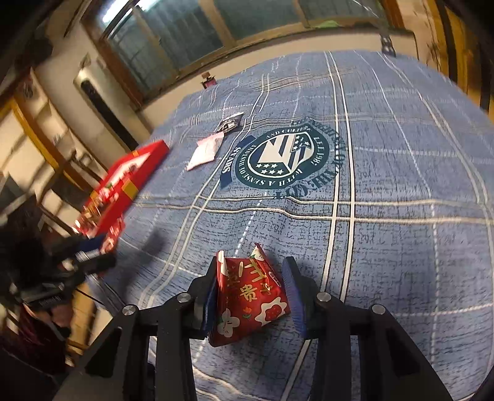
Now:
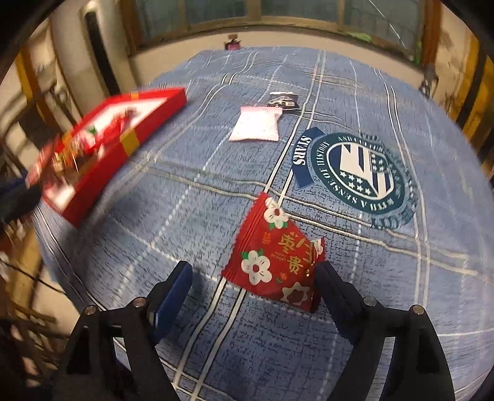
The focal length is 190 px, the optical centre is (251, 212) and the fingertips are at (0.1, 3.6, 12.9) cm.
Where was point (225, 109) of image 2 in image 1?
[188, 147]
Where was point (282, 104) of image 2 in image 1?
[226, 127]
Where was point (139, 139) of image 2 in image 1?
[137, 186]
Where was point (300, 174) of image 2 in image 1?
[224, 179]
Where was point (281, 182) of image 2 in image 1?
[209, 190]
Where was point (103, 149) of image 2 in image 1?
[115, 197]
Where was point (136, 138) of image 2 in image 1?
[134, 186]
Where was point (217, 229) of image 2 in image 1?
[170, 233]
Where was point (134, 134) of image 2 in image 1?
[132, 183]
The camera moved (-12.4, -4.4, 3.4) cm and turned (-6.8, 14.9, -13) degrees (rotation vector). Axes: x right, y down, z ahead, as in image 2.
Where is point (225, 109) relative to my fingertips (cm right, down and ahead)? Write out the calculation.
Match in image 1: (188, 147)
Lens distortion: large, but it has little effect on this depth
With the camera's turn undone = (188, 147) rotated by (6.8, -14.9, 13) degrees = (144, 89)
Disparity in x = 144 - 225 = -81 px
Pixels from centre = 144 - 251 = -107 px
Depth = (focal length · move right - pixels from centre · move ahead) / disparity = (190 · (-12.4) - (-107) · 3.4) / (-81) = (-2356 - (-363.8)) / (-81) = -1992.2 / (-81) = 24.6 cm
Right of the camera ≈ -3.8 cm
Down from the camera ≈ -14.9 cm
Offset = (right, down, depth) - fingertips = (-3.8, -14.9, 24.6) - (0.1, 3.6, 12.9) = (-3.9, -18.5, 11.7) cm
Between the fingers? no
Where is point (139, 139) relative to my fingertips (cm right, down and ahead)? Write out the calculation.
Match in image 1: (137, 186)
Lens distortion: too large to triangulate
Estimated depth ≈ 20.7 cm
Right of the camera ≈ -14.8 cm
Down from the camera ≈ -9.6 cm
Offset = (right, down, depth) - fingertips = (-14.8, -9.6, 20.7) - (0.1, 3.6, 12.9) = (-14.9, -13.2, 7.8) cm
Between the fingers? no
